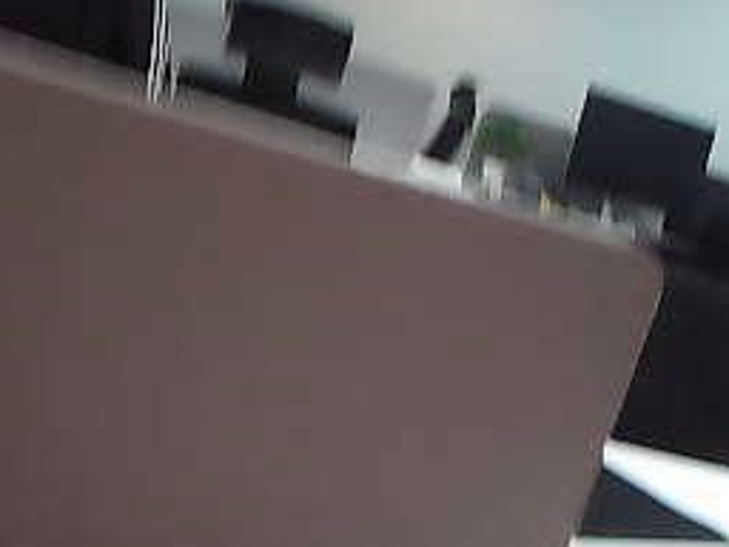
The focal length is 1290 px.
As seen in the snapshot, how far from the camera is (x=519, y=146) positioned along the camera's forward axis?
193.60 inches

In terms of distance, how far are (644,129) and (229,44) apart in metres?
1.39

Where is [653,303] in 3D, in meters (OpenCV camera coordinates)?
(0.194, 0.020, 0.866)

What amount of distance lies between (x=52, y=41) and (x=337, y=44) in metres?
0.76

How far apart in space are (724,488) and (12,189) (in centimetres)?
127.8

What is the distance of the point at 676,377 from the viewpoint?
2483mm

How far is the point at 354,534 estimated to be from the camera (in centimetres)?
84.3

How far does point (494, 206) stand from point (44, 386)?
293 mm

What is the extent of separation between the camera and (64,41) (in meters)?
2.91

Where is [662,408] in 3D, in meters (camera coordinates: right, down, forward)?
(0.568, 0.257, 2.476)

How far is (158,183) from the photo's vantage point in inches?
29.23

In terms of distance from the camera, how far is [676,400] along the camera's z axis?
2485 mm

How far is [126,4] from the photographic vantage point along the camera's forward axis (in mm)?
2966

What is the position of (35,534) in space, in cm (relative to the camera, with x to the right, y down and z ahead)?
(-19.5, 15.4, 78.0)

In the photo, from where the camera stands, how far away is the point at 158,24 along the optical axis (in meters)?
3.02

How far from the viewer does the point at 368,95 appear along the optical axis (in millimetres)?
5464

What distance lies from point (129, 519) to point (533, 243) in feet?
1.00

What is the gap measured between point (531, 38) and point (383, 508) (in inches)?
204.52
